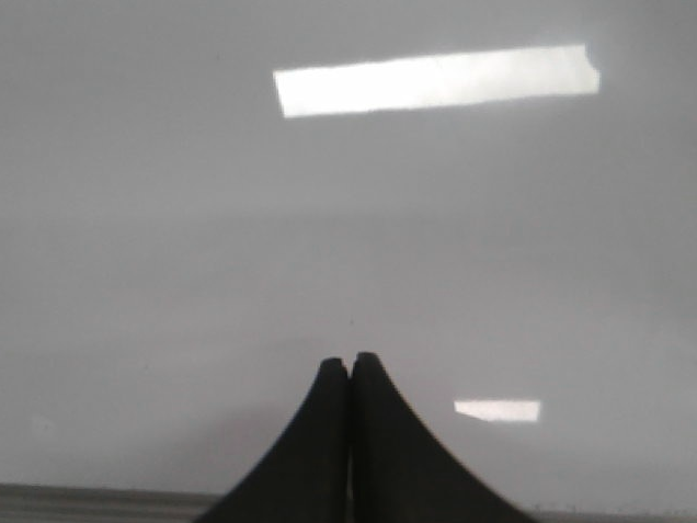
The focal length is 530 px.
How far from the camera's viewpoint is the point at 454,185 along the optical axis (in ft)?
0.524

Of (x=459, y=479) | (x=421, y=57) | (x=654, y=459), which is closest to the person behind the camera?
(x=459, y=479)

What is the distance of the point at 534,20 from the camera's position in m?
0.166

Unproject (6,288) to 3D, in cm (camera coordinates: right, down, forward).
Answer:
(-10.7, 0.9, 17.0)

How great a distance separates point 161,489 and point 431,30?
15.8 centimetres

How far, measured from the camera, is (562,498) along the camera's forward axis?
14.3 centimetres

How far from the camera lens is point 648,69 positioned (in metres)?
0.161

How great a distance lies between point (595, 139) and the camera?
0.161 m

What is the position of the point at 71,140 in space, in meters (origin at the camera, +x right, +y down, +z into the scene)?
(-0.089, -0.039, 0.175)

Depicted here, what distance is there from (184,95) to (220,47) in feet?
0.065

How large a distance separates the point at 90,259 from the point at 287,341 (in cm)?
6.7

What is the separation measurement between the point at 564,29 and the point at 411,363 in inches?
4.41

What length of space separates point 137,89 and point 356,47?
0.238 feet

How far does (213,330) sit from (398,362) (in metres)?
0.057

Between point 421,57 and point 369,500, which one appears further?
point 421,57

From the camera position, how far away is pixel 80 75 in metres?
0.178

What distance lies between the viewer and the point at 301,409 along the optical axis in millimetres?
91

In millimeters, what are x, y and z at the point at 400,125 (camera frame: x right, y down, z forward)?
(16, -42, 164)

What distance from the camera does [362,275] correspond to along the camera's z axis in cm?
16.3

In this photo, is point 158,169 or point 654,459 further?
point 158,169

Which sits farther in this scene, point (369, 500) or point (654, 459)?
point (654, 459)

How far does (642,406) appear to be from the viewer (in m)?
0.150

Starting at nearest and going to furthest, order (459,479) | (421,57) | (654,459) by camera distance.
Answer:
(459,479), (654,459), (421,57)
